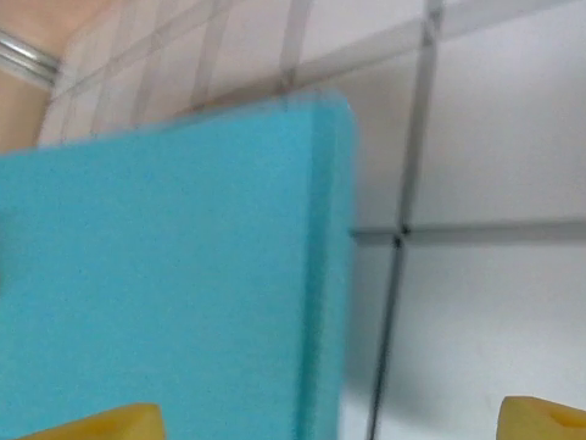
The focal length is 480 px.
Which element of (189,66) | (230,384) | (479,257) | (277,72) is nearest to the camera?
(230,384)

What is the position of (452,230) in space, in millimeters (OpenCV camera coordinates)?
(62, 4, 184)

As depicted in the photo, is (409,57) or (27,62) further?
(27,62)

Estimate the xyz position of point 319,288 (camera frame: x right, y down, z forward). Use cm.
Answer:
(0.9, 2.2, 15.3)

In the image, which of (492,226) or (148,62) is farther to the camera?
(148,62)

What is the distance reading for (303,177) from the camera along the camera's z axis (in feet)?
0.558

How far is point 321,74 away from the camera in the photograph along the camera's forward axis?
0.273m

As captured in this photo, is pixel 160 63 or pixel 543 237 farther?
pixel 160 63

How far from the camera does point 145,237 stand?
19.2 centimetres

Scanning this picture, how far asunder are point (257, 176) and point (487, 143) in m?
0.090

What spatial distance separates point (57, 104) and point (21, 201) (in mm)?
479

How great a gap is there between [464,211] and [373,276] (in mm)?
47

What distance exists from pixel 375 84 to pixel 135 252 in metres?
0.138

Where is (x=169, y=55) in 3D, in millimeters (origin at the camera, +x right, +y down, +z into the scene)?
(-107, -143, 434)

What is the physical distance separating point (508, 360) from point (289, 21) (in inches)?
9.69

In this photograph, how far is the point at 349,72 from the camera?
0.257 meters

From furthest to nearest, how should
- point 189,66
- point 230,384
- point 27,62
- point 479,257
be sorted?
point 27,62
point 189,66
point 479,257
point 230,384

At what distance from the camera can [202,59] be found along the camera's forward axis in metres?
0.385

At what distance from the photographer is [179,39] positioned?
0.428m

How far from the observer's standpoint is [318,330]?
148 millimetres

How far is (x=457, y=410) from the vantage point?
0.161m

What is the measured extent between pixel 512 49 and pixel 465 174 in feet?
0.176

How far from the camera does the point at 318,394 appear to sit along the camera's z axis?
0.142 metres
